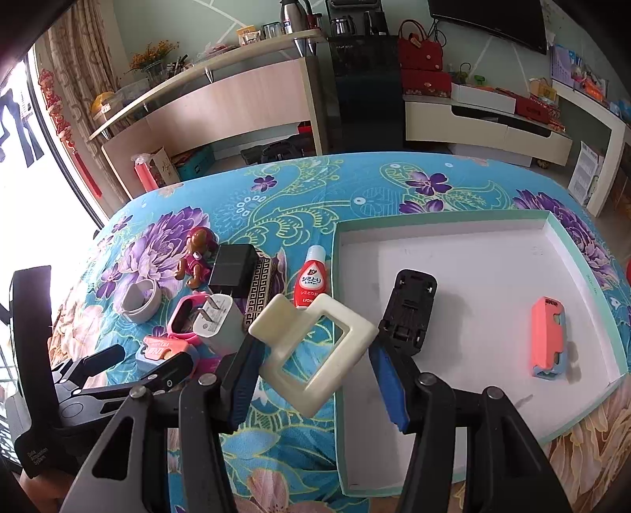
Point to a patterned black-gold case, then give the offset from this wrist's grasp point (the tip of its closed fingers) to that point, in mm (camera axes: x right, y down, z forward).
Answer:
(260, 288), offset (-53, -20, 97)

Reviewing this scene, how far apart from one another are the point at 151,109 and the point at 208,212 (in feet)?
5.683

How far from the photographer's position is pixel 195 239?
0.256 metres

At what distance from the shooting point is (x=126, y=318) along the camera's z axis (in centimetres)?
24.3

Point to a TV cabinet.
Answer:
(484, 126)

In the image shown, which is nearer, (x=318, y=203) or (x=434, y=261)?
(x=434, y=261)

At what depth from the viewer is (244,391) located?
7.8cm

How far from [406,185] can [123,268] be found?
45.9cm

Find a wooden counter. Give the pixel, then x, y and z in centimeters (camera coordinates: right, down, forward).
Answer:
(221, 106), at (-56.8, -100.5, 113.9)

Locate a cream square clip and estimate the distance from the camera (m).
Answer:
(315, 347), 0.192 m

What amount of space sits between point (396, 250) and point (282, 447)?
8.18 inches

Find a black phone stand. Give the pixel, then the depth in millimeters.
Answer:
[409,308], 168 millimeters

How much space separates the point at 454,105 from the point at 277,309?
55.06 inches

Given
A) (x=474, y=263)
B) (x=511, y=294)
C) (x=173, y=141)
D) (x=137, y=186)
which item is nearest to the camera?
(x=511, y=294)

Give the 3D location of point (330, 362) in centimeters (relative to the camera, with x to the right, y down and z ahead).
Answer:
(0.7, 3.8, 9.7)

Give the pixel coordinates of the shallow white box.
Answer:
(571,252)

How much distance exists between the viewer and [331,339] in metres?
0.194

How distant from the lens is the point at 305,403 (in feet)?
0.289

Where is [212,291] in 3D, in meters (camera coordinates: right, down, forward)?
(-0.105, 0.021, 0.234)

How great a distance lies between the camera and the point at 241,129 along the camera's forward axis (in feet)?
4.196

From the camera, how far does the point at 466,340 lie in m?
0.163

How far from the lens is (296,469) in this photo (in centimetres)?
12.9

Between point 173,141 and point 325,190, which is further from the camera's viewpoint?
point 173,141
